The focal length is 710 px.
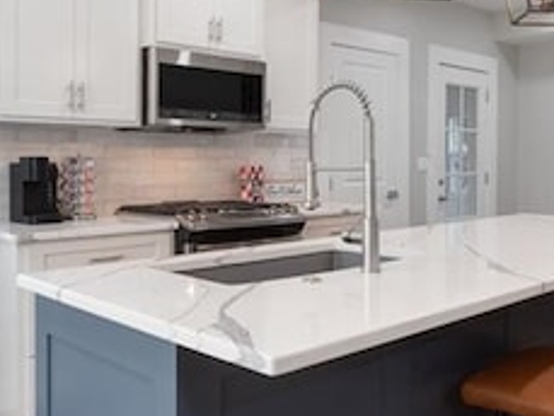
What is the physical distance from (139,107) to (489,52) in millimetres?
3887

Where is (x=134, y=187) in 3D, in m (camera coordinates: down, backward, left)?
(-0.12, -3.92, 0.76)

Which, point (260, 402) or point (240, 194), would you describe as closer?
point (260, 402)

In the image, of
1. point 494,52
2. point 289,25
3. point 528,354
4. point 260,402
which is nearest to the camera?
point 260,402

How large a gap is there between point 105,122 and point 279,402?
2.29m

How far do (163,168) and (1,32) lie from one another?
46.8 inches

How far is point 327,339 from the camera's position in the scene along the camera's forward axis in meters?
1.21

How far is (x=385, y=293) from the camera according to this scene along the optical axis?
1.56 meters

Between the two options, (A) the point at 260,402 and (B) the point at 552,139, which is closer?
(A) the point at 260,402

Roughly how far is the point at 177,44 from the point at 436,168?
283 cm

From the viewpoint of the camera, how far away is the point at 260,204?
4096mm

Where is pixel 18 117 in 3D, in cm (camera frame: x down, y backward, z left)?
(-41, -323, 114)

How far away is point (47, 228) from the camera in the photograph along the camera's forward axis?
310 cm

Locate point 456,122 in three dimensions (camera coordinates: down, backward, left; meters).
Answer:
(-0.75, -6.01, -1.57)

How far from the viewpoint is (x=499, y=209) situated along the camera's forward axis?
6599 mm

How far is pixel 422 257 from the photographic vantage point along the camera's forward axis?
2080 millimetres

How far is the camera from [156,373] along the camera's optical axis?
1432 millimetres

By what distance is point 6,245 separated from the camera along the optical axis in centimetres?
301

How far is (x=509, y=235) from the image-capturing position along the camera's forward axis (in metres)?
2.54

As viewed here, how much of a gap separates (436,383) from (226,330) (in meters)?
0.88

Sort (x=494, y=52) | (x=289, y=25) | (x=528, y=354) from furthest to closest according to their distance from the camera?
(x=494, y=52), (x=289, y=25), (x=528, y=354)

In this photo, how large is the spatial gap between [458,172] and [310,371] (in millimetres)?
4743

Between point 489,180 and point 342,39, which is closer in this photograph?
point 342,39
